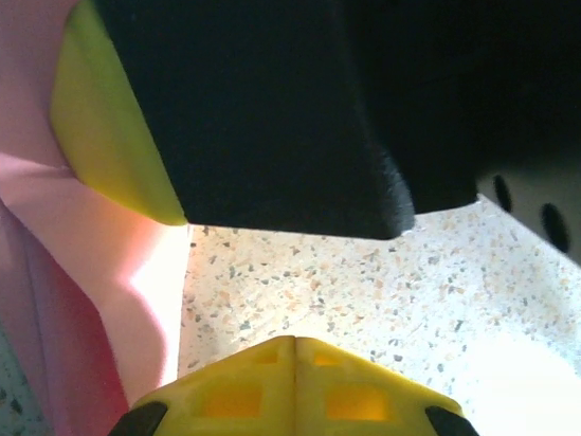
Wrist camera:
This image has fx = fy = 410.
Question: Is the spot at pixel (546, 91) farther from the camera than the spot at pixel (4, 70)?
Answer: No.

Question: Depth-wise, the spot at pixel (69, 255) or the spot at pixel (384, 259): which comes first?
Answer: The spot at pixel (69, 255).

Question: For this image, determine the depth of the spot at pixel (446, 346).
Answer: 15.3 centimeters.

